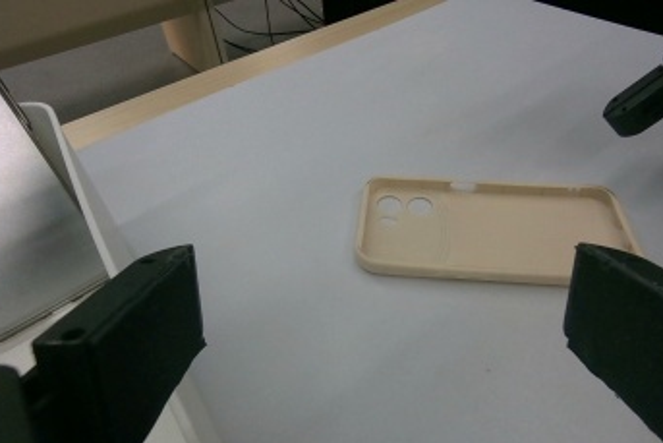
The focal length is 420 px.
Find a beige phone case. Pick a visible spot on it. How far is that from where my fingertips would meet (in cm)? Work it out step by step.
Where the fingertips would meet: pixel (384, 260), depth: about 11.4 cm
Beige phone case: pixel (447, 229), depth: about 27.9 cm
Forward = object depth - fingertip depth = 27.9 - 11.4 = 16.5 cm
Right of the fingertips: about 5.6 cm
Down from the fingertips: about -1.0 cm
Total distance = sqrt(forward^2 + right^2 + down^2) = sqrt(16.5^2 + 5.6^2 + (-1.0)^2) = 17.5 cm
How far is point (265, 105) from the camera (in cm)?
39.9
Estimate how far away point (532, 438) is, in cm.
19.0
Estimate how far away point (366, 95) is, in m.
0.405
